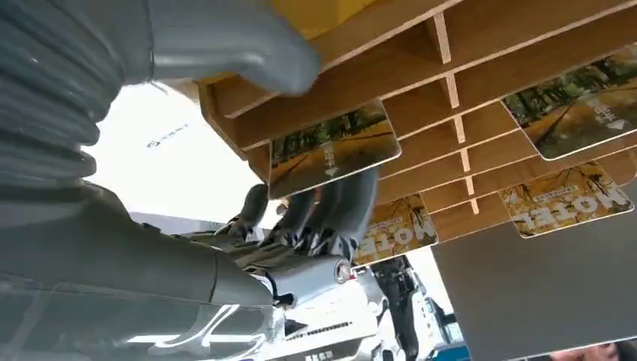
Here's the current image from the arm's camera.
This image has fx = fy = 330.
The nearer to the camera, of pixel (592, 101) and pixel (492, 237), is pixel (592, 101).
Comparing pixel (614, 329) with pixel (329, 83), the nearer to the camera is pixel (329, 83).
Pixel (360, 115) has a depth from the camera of 142 millimeters.
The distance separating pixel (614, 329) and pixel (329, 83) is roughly 285 millimeters.
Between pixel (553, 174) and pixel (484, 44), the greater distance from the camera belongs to pixel (553, 174).
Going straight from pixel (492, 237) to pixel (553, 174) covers 131 millimeters.
